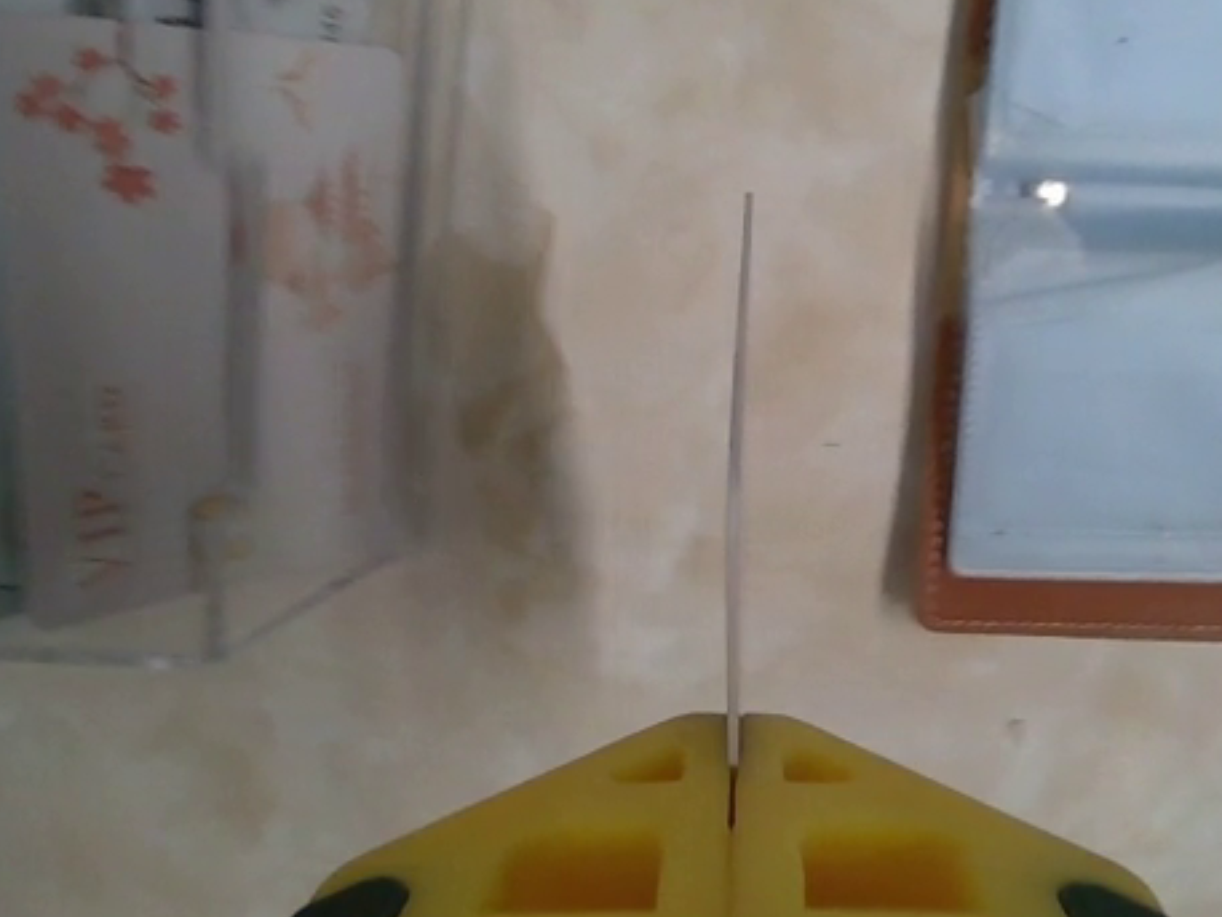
### Depth to the white card located at (116, 212), please.
About 5.5 inches

### Give the true size of the white card located at (116, 212) along its longest axis.
About 3.3 inches

